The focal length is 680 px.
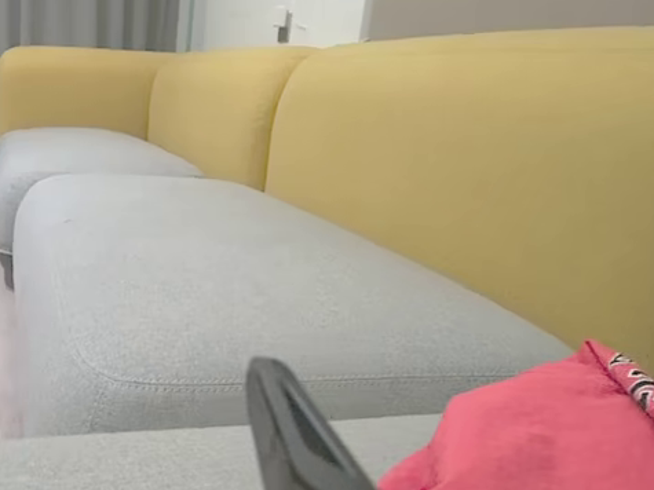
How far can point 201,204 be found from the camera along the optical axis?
3.845ft

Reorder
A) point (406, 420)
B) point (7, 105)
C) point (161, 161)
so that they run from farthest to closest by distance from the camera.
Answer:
1. point (7, 105)
2. point (161, 161)
3. point (406, 420)

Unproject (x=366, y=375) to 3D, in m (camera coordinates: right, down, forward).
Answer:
(0.035, 0.119, 0.644)

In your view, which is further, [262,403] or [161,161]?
[161,161]

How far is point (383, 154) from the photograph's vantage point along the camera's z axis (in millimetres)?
1255

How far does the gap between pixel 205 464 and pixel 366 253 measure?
25.87 inches

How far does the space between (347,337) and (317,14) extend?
5.534ft

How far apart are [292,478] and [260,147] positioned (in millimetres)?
1671

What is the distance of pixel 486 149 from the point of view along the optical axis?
103.2cm

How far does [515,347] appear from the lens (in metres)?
0.75

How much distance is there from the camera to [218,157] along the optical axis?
6.320ft

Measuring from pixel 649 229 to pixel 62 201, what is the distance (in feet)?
2.79

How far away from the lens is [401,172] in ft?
3.95

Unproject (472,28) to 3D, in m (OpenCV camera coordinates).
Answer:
(0.281, -0.441, 1.593)

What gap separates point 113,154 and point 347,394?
1.46m

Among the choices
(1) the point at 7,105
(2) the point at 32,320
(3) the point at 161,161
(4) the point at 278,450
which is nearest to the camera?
(4) the point at 278,450

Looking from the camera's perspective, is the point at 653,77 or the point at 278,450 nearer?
the point at 278,450

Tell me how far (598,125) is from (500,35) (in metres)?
0.33

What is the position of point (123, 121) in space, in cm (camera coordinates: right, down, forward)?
(-79.6, -50.6, 266.9)

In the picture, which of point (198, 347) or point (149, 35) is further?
point (149, 35)

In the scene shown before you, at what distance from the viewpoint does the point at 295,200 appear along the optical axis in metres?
1.55

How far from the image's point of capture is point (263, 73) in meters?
1.75

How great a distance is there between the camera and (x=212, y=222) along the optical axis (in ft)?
3.39
